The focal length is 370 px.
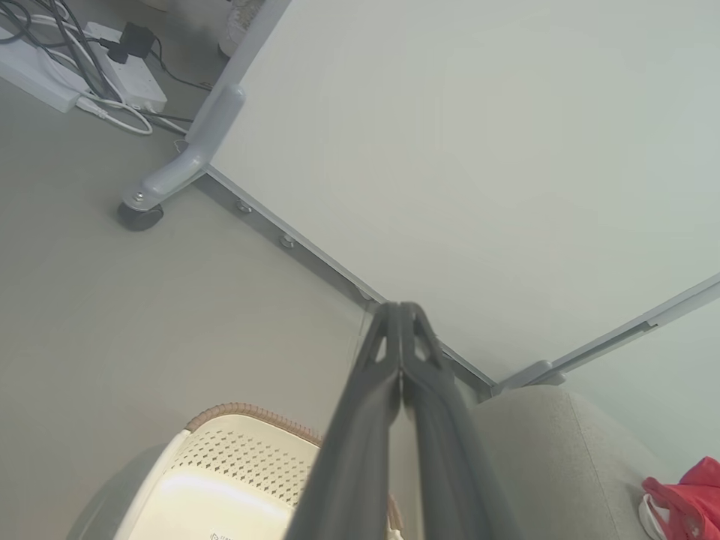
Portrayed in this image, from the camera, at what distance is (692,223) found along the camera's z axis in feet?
2.006

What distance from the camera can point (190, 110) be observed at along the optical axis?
915 millimetres

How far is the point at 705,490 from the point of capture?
433mm

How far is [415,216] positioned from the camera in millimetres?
710

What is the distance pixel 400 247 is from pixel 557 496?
1.631 feet

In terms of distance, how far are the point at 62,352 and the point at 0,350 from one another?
0.187 feet

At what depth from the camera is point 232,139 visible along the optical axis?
67.7 centimetres

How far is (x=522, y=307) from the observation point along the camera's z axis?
2.656ft

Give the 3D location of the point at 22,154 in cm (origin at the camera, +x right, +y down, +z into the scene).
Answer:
(-50.2, -17.3, 57.4)

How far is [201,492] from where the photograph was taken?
46.5 cm

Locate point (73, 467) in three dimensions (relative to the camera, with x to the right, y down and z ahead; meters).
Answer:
(-0.303, 0.210, 0.414)

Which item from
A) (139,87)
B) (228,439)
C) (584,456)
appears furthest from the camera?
(139,87)

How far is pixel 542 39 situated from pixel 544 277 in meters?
0.460

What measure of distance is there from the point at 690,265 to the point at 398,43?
71.9 cm

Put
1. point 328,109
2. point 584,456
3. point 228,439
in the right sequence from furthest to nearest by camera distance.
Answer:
point 328,109, point 584,456, point 228,439

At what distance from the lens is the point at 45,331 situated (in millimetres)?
471

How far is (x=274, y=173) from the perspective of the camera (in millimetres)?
704

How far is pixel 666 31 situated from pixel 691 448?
1.291 meters

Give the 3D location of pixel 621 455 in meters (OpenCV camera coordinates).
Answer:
(0.408, 0.294, 0.527)

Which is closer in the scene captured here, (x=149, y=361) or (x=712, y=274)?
(x=149, y=361)

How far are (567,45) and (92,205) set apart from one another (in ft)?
2.480

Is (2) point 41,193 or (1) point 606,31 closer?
(1) point 606,31

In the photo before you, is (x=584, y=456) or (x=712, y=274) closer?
(x=584, y=456)
